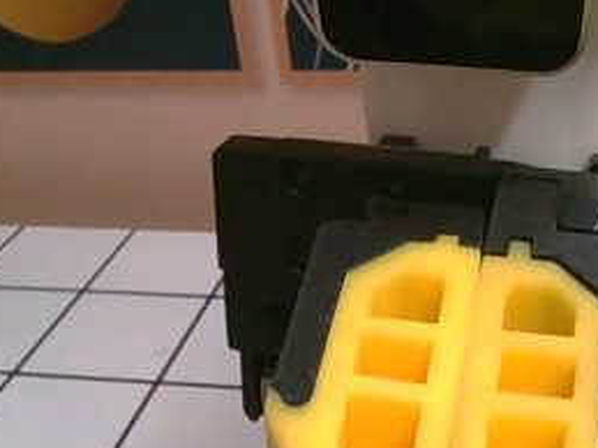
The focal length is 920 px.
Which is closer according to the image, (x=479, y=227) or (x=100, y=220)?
(x=479, y=227)

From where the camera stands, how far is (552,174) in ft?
0.512

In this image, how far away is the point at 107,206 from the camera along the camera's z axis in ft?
2.768

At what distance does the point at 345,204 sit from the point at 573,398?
61 mm

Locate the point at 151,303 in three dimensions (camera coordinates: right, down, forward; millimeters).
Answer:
(-103, 58, 667)

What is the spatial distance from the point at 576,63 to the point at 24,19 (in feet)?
2.294

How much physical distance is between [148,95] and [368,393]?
0.694 metres

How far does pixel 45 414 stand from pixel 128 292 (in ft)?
0.455

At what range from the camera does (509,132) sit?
0.165 meters

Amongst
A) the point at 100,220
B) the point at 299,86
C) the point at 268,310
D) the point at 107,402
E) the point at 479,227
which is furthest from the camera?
the point at 100,220

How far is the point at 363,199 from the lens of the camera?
0.531ft

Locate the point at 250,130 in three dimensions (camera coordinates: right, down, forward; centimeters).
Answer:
(-3.7, -7.5, 77.6)

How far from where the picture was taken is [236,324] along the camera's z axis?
17.8 cm

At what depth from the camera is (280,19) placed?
72.9 centimetres

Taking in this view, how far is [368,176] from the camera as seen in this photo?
160mm

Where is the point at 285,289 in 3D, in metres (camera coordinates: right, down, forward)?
(-0.002, 0.012, 0.172)

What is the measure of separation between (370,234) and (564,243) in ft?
0.100

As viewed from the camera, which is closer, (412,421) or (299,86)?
(412,421)

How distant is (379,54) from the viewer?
14.9 cm

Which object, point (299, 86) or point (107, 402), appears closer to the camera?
point (107, 402)

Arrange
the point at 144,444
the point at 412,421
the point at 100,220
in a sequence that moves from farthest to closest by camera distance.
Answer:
the point at 100,220 → the point at 144,444 → the point at 412,421

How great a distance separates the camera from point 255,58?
749 mm

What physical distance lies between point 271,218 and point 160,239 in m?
0.597
